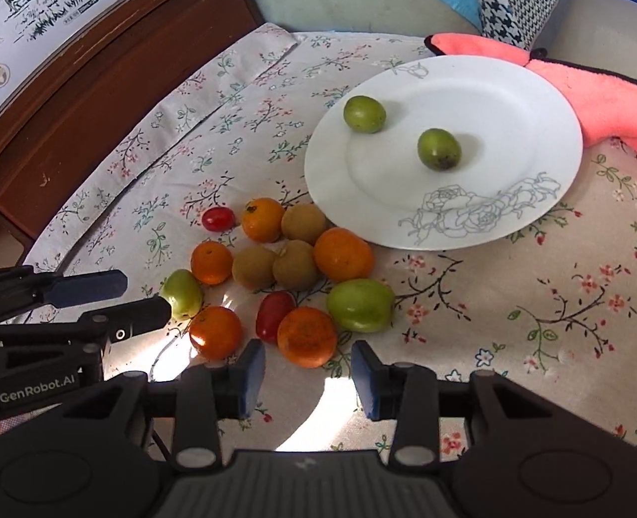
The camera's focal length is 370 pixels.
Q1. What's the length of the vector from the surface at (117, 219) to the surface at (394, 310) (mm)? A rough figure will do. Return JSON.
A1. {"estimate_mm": 317}

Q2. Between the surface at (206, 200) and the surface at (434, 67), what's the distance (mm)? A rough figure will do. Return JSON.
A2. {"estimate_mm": 233}

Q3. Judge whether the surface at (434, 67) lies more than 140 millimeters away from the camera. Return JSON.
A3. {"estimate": true}

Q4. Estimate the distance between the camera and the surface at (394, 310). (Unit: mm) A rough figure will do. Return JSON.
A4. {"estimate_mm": 199}

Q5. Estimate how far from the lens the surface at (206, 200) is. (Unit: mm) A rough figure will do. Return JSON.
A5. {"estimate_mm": 310}

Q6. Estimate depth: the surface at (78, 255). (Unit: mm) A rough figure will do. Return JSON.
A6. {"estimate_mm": 358}

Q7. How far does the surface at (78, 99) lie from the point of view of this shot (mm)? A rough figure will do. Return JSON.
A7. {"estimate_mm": 330}

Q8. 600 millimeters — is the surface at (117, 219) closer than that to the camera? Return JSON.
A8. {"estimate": true}

